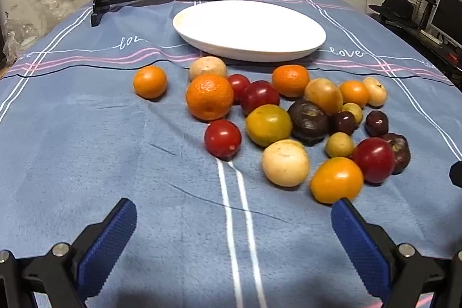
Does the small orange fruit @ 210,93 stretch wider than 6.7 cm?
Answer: No
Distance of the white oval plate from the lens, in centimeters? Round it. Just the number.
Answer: 40
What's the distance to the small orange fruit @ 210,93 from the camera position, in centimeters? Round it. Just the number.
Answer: 22
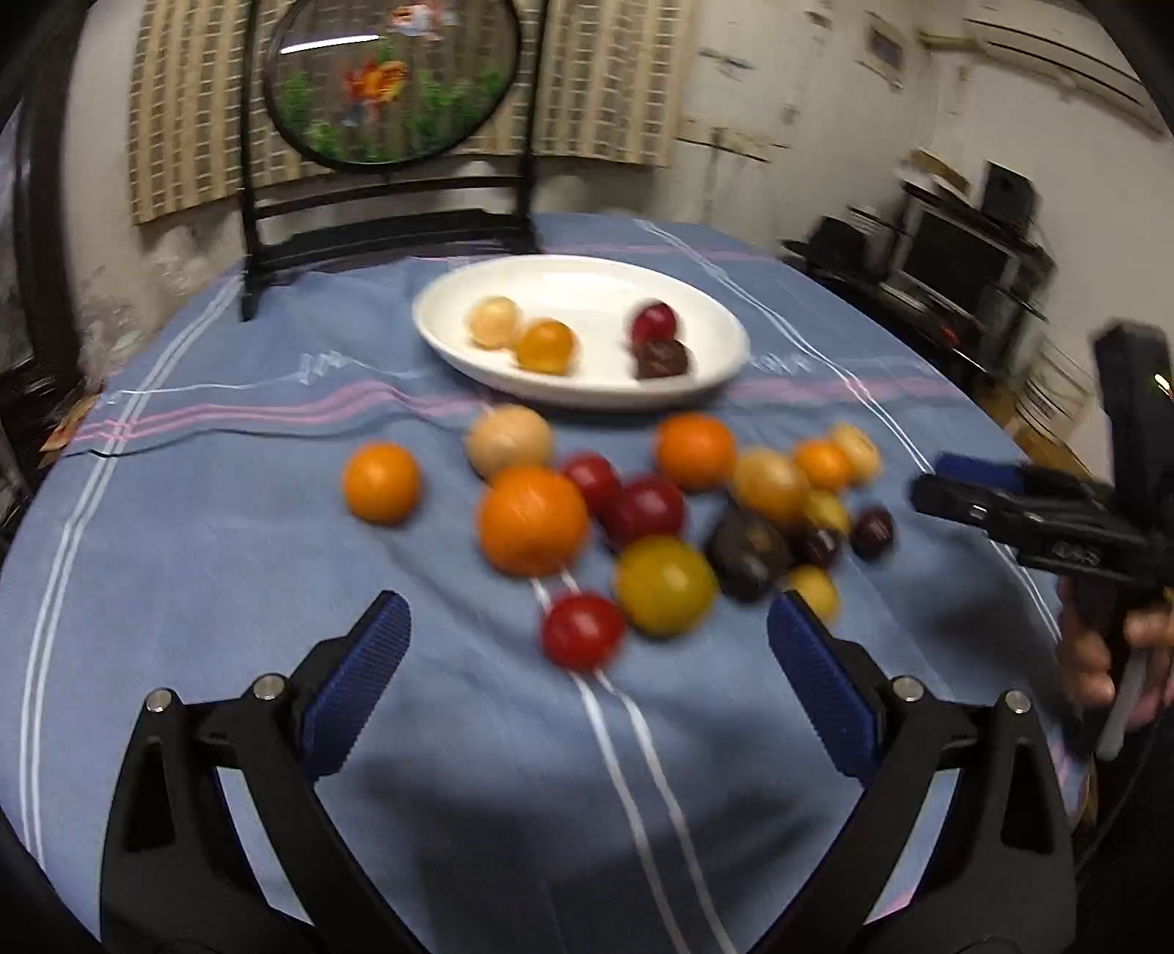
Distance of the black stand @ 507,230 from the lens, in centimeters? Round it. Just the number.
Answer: 50
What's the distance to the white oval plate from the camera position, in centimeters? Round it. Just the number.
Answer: 41
